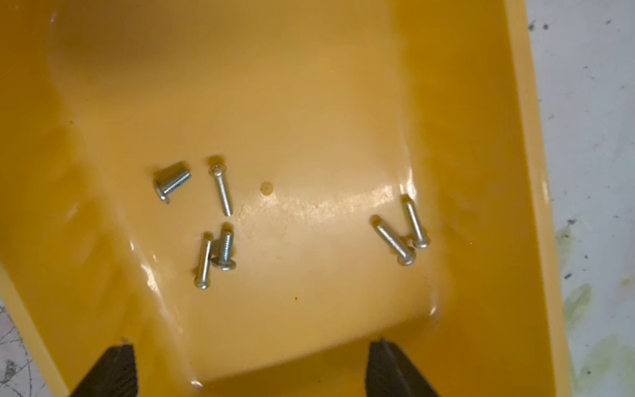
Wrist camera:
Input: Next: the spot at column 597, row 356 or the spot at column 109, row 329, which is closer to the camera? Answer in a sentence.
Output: Of the spot at column 597, row 356 and the spot at column 109, row 329, the one in front from the camera's view is the spot at column 109, row 329.
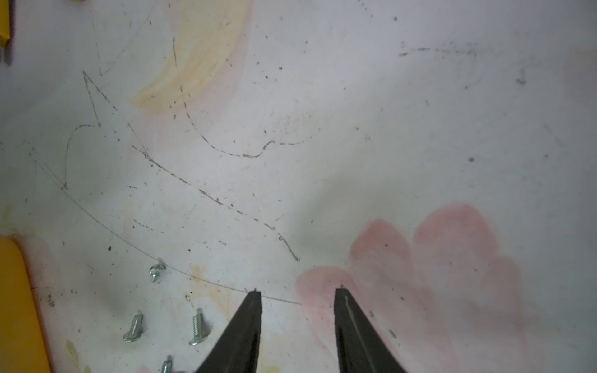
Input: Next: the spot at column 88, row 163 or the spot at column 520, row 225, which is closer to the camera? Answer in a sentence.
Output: Of the spot at column 88, row 163 and the spot at column 520, row 225, the one in front from the camera's view is the spot at column 520, row 225.
